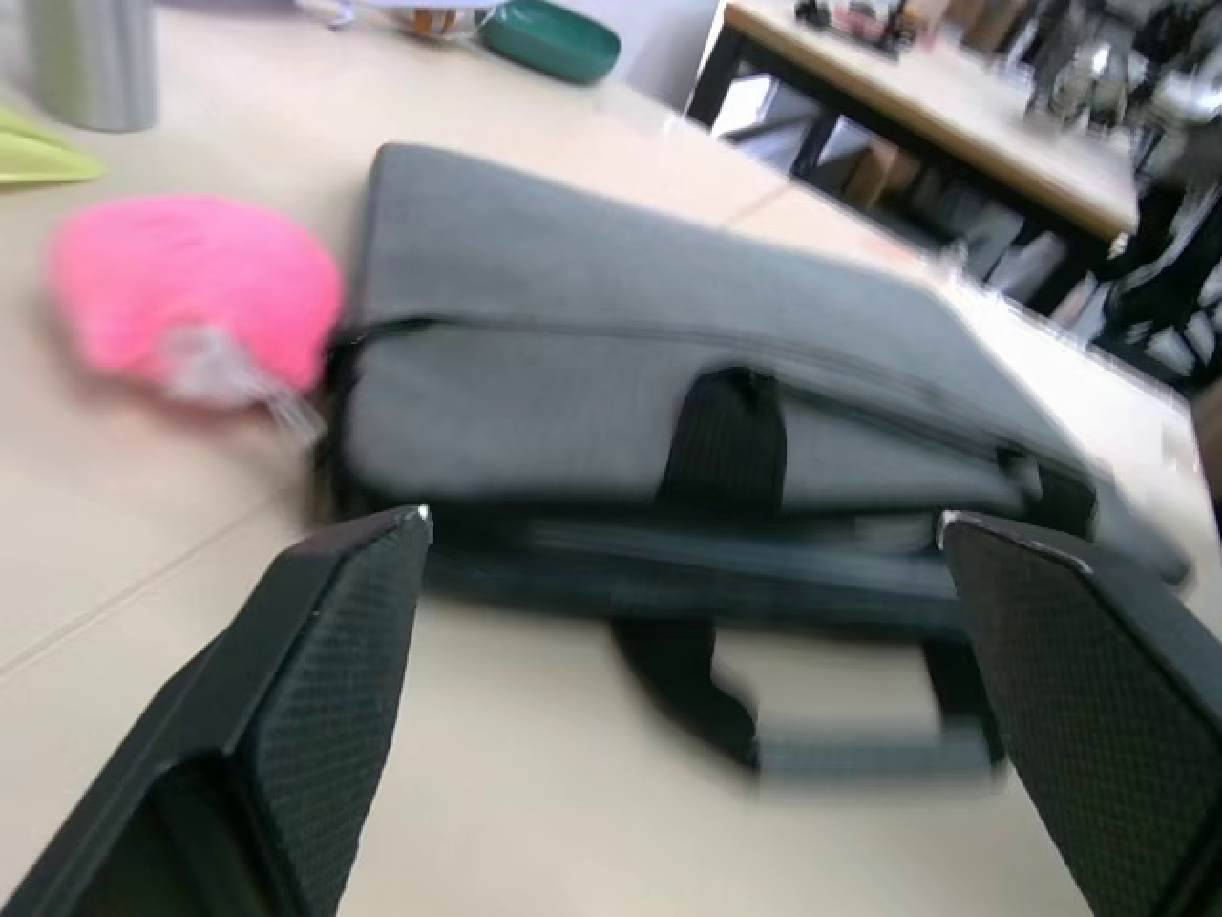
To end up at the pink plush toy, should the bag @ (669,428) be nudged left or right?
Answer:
left
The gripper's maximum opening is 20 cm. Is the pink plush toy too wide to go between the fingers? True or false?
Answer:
False
